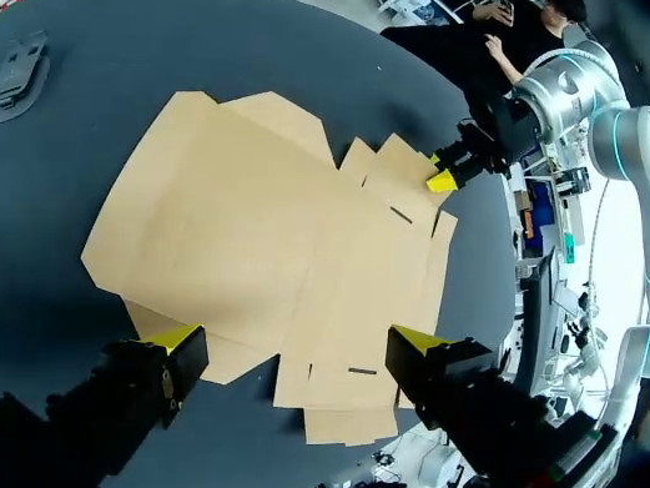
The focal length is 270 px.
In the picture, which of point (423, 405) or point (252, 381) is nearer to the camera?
point (423, 405)

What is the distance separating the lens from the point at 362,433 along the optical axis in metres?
0.225

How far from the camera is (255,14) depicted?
0.238m

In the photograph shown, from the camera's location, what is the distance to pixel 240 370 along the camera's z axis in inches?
7.39

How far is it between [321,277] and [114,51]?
0.316m

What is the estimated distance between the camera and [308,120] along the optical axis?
25.6 cm

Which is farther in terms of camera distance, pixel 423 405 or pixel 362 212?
pixel 362 212

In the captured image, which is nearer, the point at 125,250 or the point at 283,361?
the point at 125,250

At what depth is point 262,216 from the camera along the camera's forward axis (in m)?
0.219

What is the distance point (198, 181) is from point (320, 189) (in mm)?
114

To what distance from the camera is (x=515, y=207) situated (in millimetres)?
3131

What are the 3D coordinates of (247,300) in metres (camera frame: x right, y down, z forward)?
(-0.062, 0.046, 0.204)

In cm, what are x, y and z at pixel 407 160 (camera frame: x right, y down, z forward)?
(10.7, -10.6, 31.6)

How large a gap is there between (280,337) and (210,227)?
10.9 centimetres

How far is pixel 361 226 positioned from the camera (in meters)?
0.279

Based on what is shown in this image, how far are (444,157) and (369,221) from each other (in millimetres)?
161

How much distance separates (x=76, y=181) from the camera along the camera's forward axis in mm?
131

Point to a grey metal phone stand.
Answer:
[15, 73]
